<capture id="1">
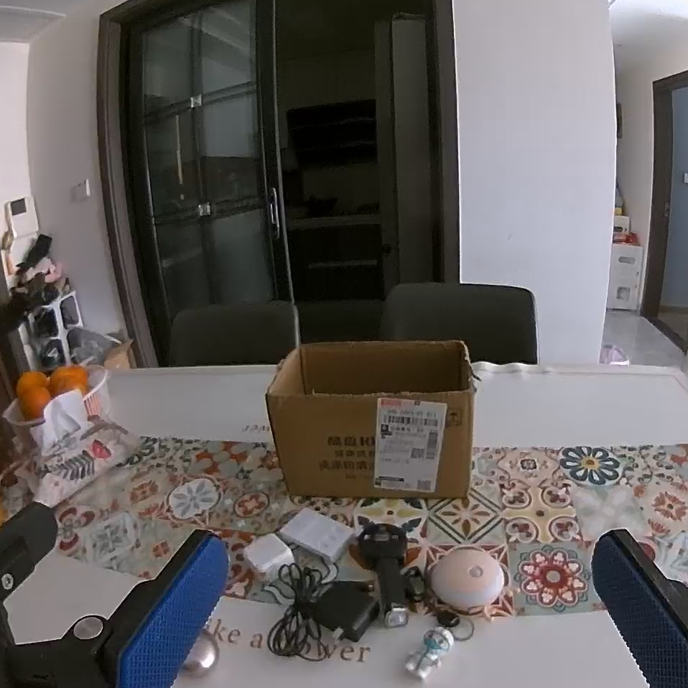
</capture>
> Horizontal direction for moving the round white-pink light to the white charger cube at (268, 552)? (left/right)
Left
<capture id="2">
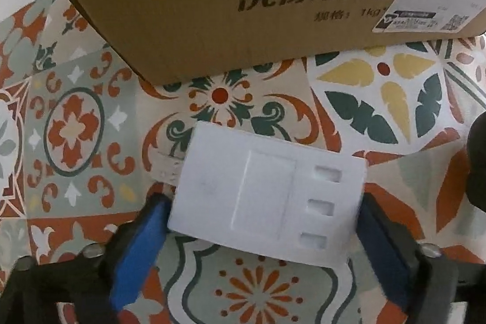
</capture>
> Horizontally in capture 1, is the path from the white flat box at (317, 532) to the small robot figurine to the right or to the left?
Right
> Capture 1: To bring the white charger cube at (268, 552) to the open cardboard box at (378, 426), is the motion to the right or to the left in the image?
Right
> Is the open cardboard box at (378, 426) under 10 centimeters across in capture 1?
Nope
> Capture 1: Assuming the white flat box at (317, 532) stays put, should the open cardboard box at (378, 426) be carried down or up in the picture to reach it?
Down
